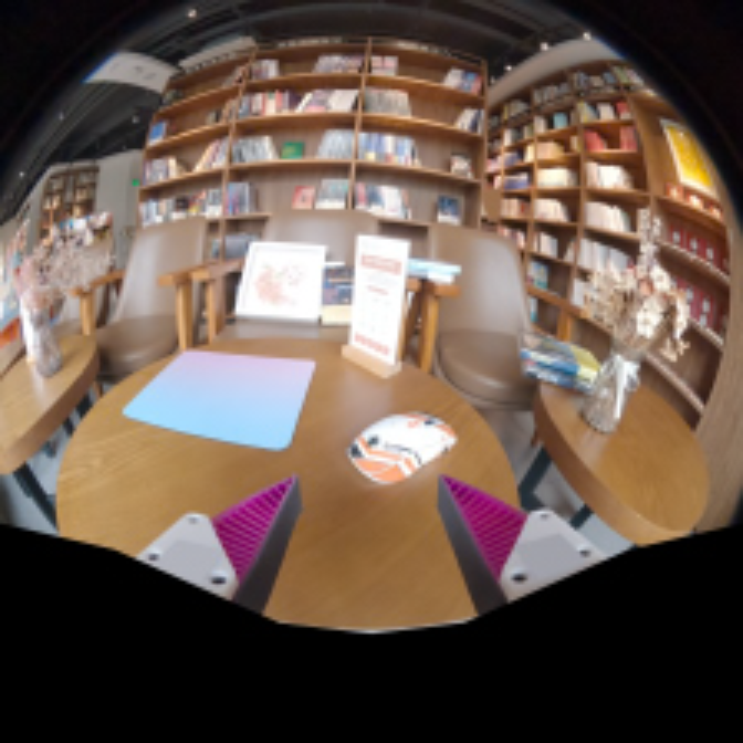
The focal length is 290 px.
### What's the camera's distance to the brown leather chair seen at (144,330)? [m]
Estimated at 0.782m.

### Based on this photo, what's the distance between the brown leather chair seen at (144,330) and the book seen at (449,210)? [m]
About 1.919m.

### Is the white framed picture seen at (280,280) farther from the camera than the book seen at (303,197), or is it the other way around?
It's the book.

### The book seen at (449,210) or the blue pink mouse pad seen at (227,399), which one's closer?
Pretty sure it's the blue pink mouse pad.

